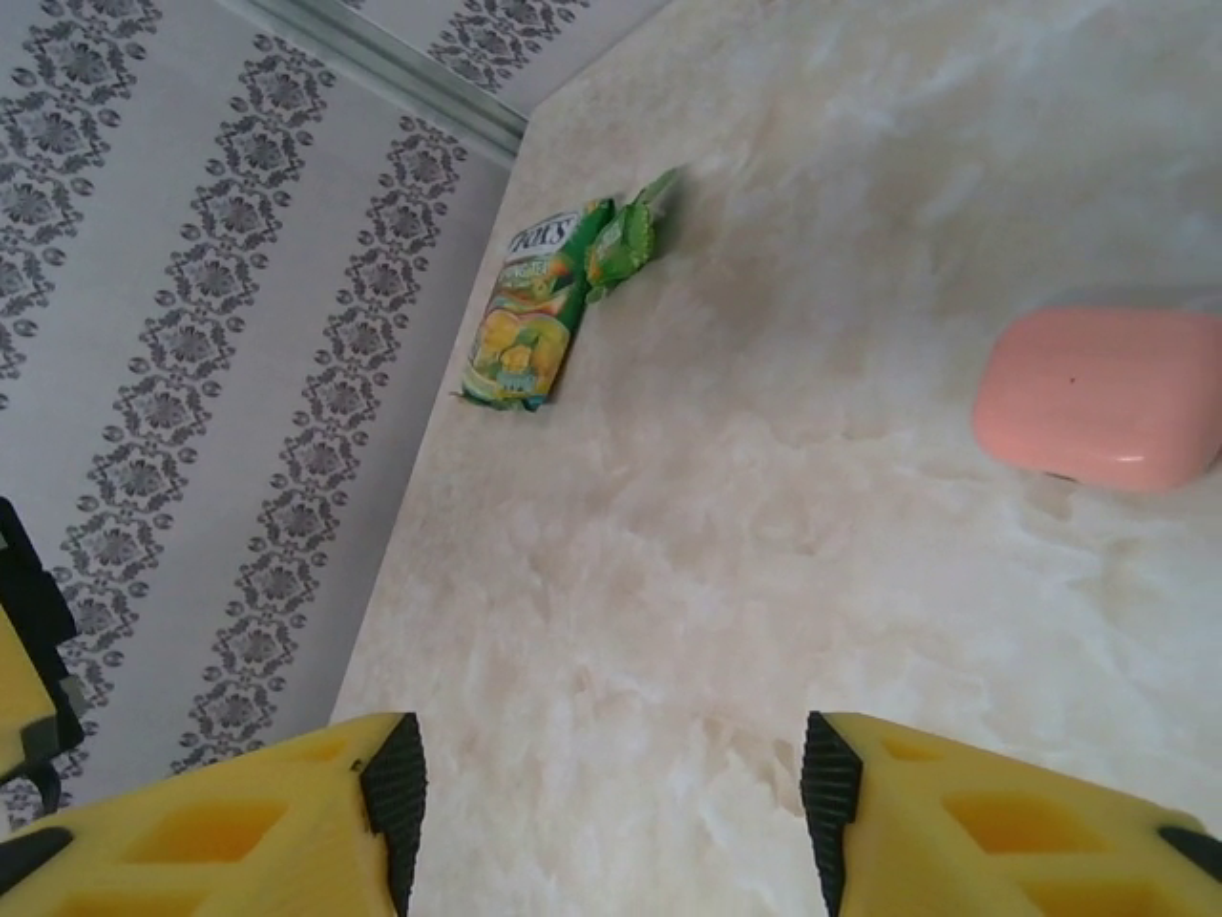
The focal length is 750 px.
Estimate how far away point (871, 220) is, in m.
0.294
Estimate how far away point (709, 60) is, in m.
0.448
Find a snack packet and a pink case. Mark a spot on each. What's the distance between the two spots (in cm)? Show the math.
Snack packet: pixel (537, 306), depth ≈ 49.8 cm
Pink case: pixel (1096, 396), depth ≈ 18.1 cm
Difference in the image plane ≈ 18.9 cm
Depth difference = 49.8 − 18.1 = 31.7 cm
Distance = √(difference in the image plane² + depth difference²) = √(18.9² + 31.7²) = 36.9 cm
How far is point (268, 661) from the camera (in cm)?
68.4
